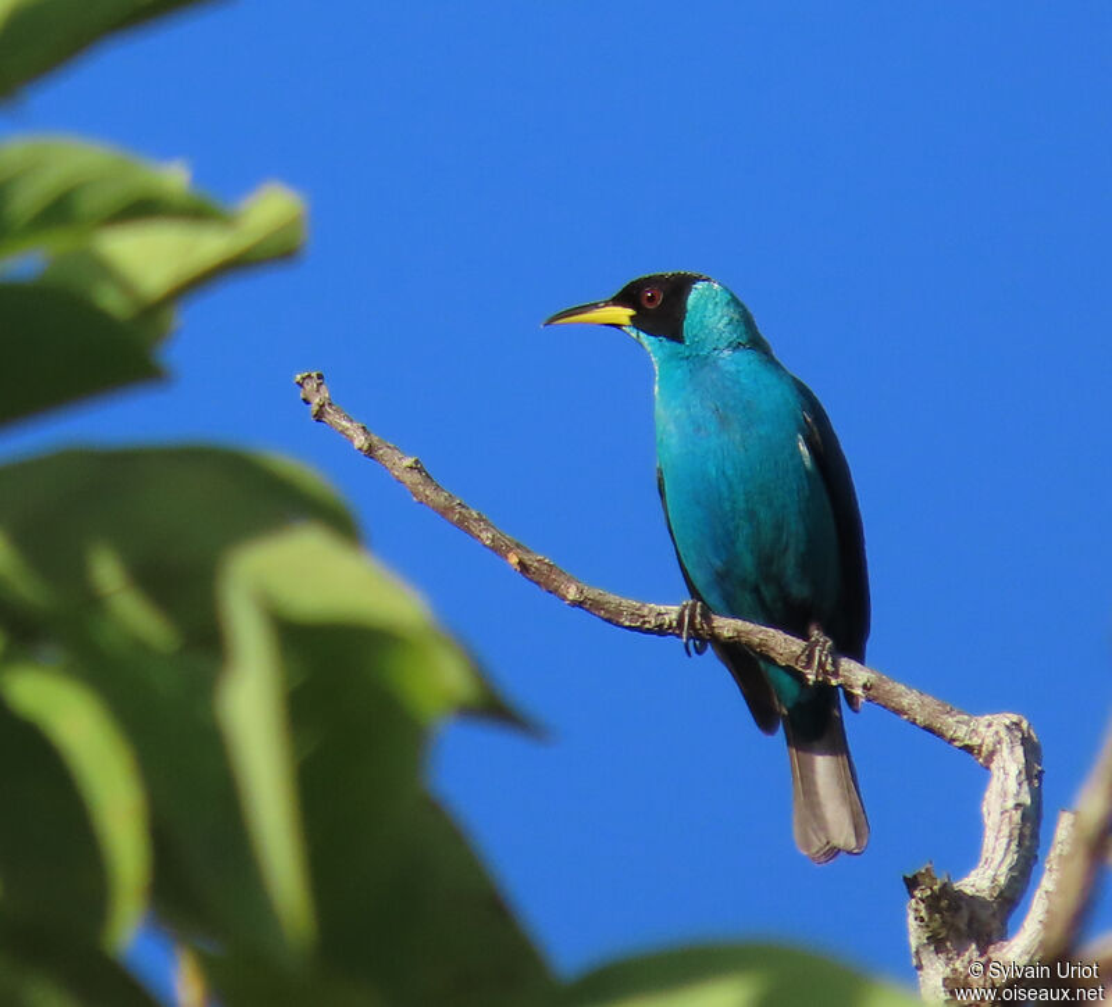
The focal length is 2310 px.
[request] Jaw opening for the bird near 758,522?
[reply] 4.3 centimeters
[request] How long is the bird near 758,522, measured along its longest visible side?
[reply] 14.0 centimeters
